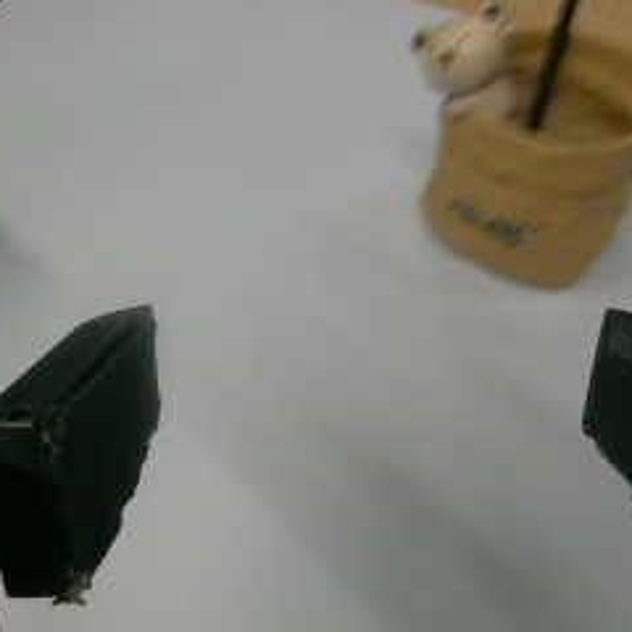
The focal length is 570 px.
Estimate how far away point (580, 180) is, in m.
0.190
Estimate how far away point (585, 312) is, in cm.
23.3
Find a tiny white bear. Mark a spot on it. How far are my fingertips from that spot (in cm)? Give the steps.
Where the fingertips would meet: at (360, 359), depth ≈ 11.2 cm
Tiny white bear: at (462, 46), depth ≈ 18.3 cm
Ahead = object depth − fingertip depth = 18.3 − 11.2 = 7.1 cm
Right of the fingertips ≈ 3.9 cm
Down from the fingertips ≈ -9.6 cm
Total distance = √(ahead² + right² + down²) = √(7.1² + 3.9² + (-9.6)²) = 12.6 cm
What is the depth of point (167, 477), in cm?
22.3
